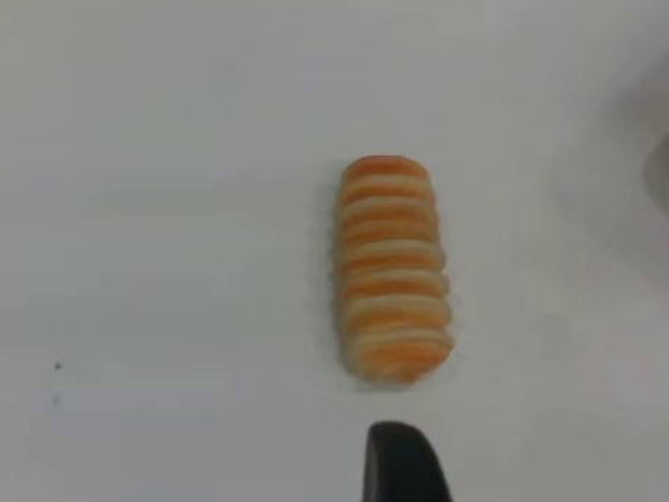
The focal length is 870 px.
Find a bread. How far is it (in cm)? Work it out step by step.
Position in the image: (394, 271)
Endpoints: (385, 156), (395, 386)
Size in the image = sqrt((395 - 385)**2 + (386 - 156)**2) = 230 px
Actual size ~ 14.4 cm
Distance = focal length * actual size / size in the image = 870 * 14.4 / 230 = 54.5 cm
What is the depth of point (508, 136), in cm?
59.4
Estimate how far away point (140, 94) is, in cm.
60.7
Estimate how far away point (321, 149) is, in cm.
58.8
